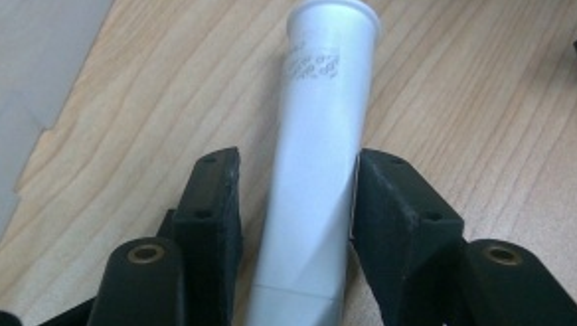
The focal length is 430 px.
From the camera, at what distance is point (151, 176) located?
4.67 inches

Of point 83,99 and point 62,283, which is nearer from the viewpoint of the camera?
point 62,283

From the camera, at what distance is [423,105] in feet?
0.437

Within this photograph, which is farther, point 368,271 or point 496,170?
point 496,170

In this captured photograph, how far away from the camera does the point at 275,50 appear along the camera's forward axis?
13.9 cm

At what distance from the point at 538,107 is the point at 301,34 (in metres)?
0.081

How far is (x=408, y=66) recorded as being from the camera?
13.9 cm

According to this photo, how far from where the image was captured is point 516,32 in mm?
147

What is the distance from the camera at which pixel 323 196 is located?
89mm

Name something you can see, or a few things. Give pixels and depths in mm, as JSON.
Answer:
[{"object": "tube", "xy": [317, 172], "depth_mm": 90}]

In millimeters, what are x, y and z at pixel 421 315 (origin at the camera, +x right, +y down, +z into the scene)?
(23, 26, 75)

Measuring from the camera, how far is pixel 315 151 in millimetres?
91

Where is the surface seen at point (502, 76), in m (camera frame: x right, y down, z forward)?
(0.067, -0.027, 0.139)

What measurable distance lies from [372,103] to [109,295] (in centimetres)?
9.7

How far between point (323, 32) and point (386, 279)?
0.055 m

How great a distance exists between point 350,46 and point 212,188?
0.045m

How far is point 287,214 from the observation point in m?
0.088

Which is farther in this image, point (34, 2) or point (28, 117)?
point (34, 2)
